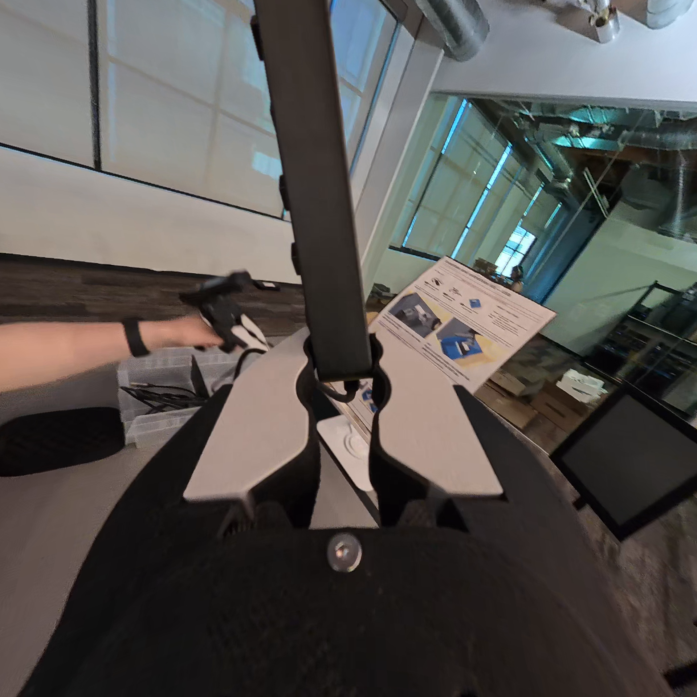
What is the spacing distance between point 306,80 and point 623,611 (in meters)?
2.415

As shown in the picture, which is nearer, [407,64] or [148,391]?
[148,391]

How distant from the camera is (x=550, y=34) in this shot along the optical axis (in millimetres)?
2225

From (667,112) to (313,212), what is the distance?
3.941 meters

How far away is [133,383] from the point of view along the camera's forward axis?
0.682 m

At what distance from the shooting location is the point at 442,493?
2.49 inches

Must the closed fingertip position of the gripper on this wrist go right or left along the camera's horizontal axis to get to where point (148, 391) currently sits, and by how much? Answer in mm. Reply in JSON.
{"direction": "left", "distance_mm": 447}

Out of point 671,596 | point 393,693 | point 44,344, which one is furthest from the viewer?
point 671,596

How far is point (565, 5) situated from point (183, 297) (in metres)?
3.488

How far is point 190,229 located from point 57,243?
943 millimetres

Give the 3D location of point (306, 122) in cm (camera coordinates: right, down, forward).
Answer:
(-1.3, -6.9, 8.9)

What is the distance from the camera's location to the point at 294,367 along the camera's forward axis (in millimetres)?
102

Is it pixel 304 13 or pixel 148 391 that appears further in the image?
pixel 148 391

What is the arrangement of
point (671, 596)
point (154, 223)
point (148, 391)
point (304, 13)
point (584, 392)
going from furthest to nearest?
point (584, 392) → point (154, 223) → point (671, 596) → point (148, 391) → point (304, 13)

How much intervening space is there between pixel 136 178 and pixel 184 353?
246.3cm

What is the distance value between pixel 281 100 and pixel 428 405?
0.101m

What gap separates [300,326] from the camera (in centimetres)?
291.1

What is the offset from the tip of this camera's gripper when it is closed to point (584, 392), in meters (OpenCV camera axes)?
(2.353, 0.450, 2.772)

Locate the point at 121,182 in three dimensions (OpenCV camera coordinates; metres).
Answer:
(-1.744, -1.273, 2.246)

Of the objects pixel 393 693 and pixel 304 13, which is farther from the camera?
pixel 304 13

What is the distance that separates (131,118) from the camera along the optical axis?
7.031 feet

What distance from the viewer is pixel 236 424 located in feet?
0.262

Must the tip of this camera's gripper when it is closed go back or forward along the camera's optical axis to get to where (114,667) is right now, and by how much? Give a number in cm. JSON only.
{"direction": "back", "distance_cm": 10.6}

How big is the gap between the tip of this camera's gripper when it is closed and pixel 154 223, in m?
3.086

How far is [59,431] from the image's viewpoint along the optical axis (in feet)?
1.759

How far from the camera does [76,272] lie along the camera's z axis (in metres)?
2.303

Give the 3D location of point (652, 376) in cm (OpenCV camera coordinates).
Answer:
(514.6, 46.9, 494.4)
